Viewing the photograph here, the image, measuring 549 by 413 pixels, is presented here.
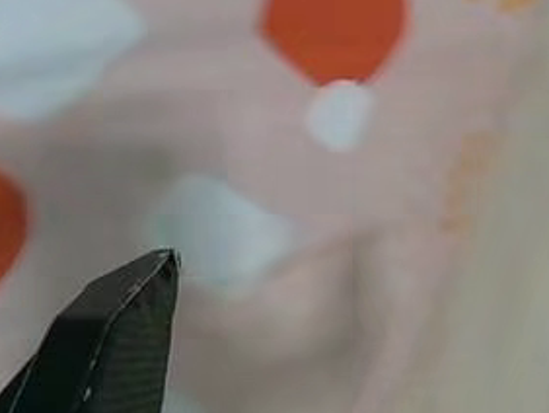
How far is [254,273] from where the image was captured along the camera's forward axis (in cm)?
22.4

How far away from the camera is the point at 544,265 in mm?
341

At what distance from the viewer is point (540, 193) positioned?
353 millimetres

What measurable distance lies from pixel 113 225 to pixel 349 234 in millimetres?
68

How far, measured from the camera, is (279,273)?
0.741ft

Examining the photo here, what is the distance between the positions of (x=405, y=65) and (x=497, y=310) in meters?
0.126

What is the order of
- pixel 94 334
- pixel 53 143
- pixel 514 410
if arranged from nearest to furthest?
pixel 94 334, pixel 53 143, pixel 514 410

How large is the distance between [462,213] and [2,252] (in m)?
0.142

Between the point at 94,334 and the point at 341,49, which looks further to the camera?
the point at 341,49

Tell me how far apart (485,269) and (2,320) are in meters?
0.199

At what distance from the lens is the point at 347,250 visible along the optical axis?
0.769 feet

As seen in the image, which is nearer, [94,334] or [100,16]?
[94,334]

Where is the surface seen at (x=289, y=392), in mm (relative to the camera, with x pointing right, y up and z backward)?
(4, -51, -220)

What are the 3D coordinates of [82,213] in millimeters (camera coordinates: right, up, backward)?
(-51, -2, -218)

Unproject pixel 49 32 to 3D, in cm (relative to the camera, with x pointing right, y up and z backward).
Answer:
(-6.3, 4.9, -22.8)

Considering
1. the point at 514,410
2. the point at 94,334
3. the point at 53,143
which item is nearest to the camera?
the point at 94,334

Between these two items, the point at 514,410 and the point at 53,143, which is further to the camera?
the point at 514,410

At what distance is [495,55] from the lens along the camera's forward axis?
0.268 metres

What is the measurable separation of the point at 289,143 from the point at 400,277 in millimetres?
53

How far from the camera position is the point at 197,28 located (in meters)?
0.238

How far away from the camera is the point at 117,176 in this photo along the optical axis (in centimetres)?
22.2

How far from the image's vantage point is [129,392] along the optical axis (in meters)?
0.090

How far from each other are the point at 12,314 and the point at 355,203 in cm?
9.9
